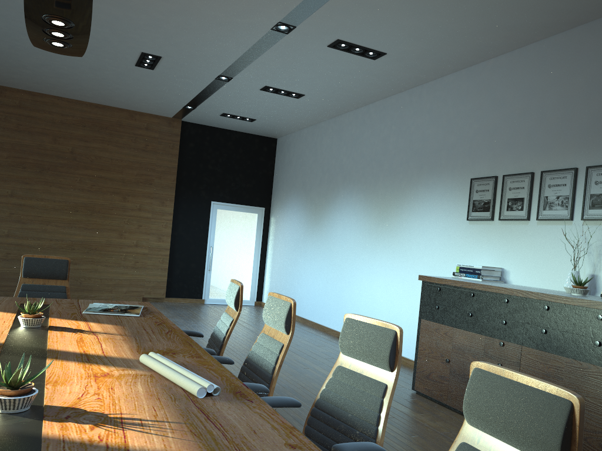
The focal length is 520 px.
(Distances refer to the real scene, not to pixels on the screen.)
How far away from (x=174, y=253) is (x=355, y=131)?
14.9 feet

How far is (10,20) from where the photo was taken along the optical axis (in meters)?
6.07

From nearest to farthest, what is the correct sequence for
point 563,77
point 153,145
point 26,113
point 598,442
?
point 598,442 → point 563,77 → point 26,113 → point 153,145

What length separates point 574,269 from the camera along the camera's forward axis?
4.71m

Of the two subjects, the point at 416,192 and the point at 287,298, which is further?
the point at 416,192

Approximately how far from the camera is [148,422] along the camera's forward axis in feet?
5.67

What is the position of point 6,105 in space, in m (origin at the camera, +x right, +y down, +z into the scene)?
(-5.17, -2.54, 9.16)

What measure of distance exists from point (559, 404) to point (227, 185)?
33.1ft

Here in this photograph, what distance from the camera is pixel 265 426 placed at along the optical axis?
180cm

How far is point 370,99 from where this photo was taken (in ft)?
25.8

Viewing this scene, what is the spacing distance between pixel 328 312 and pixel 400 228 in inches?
89.4

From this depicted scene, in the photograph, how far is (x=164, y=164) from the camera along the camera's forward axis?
10.4m

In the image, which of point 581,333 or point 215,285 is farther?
point 215,285

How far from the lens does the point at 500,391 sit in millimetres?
1531

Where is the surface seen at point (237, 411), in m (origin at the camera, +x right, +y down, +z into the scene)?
(-0.23, 0.60, 1.92)

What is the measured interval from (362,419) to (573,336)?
2355mm

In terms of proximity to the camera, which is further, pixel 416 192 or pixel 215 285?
pixel 215 285

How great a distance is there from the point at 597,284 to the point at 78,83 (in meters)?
7.94

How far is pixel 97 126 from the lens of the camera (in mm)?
9798

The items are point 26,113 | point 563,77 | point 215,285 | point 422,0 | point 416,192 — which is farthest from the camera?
point 215,285

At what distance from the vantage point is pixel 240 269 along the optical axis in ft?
37.0

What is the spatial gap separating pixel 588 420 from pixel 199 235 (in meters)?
8.40

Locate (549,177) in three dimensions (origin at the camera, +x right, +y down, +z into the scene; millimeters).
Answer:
(2384, -691, 5000)
